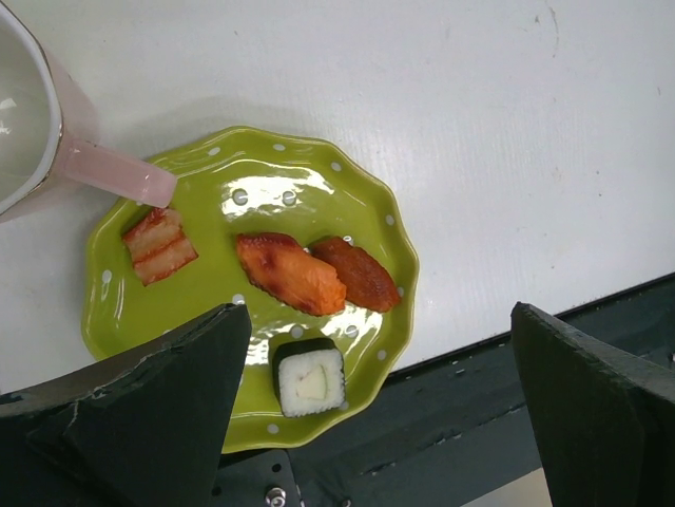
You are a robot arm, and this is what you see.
> Moving from the pink mug to the sushi roll, does the horizontal pixel coordinate increase?
Yes.
> After turning this image 90 degrees to the right, is the pink mug in the bottom or top half?
Top.
